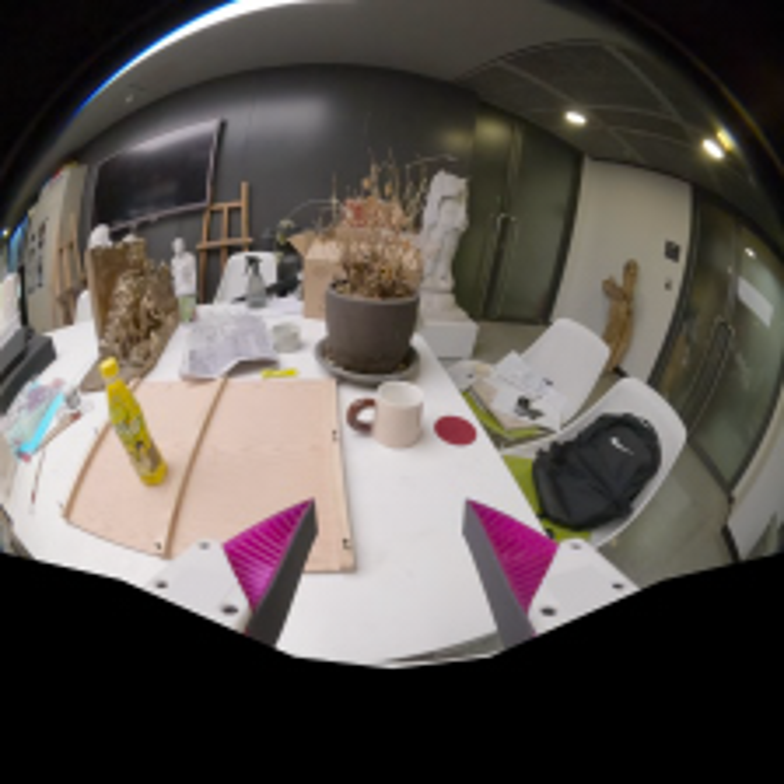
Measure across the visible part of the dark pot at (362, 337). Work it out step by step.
True span ≈ 19.5 cm
Opposite edges: (327, 329), (411, 336)
Apparent span = sqrt((411 - 327)^2 + (336 - 329)^2) = 84 px
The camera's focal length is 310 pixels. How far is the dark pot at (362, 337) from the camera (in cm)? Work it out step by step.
Distance = focal length * true span / apparent span = 310 * 19.5 / 84 = 72.0 cm
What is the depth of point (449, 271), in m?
2.464
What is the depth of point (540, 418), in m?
1.145
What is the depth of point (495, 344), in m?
3.045
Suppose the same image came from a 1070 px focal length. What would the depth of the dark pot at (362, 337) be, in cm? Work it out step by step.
Distance = focal length * true span / apparent span = 1070 * 19.5 / 84 = 248.4 cm
